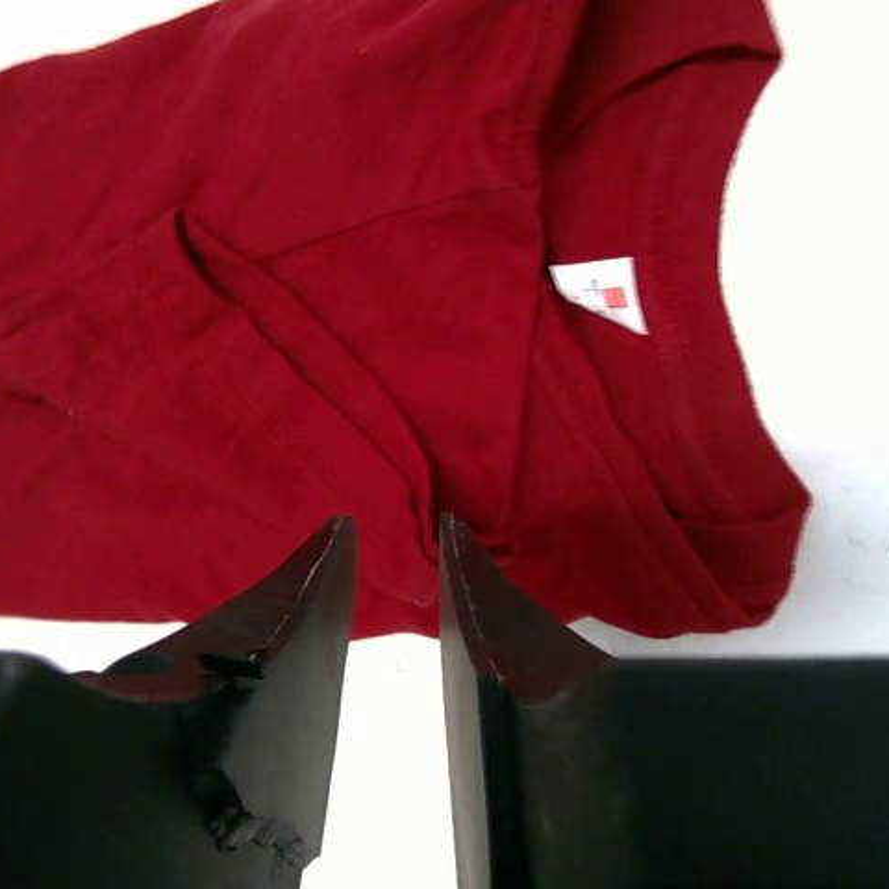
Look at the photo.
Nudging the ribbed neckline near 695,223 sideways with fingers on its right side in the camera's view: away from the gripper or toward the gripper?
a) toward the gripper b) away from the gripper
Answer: a
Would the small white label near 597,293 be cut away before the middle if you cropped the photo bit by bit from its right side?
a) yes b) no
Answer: a
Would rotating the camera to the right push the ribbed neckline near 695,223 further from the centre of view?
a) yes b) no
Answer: b
